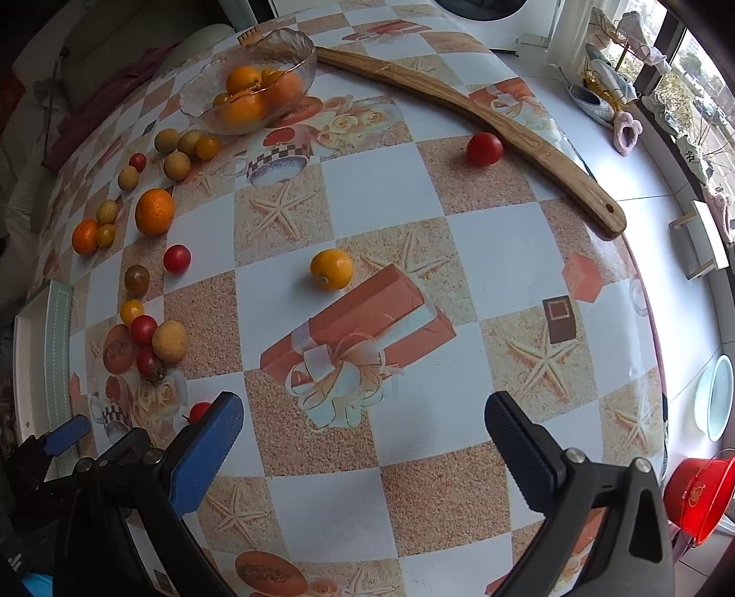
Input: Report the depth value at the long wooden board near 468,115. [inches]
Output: 6.7 in
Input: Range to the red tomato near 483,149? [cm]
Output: 15.1 cm
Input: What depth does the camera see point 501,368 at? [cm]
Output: 13.4 cm
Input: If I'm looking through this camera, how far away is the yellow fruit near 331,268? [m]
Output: 0.141 m
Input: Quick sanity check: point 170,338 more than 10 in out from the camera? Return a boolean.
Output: false
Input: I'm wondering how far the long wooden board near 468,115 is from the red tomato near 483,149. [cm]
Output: 4.6 cm
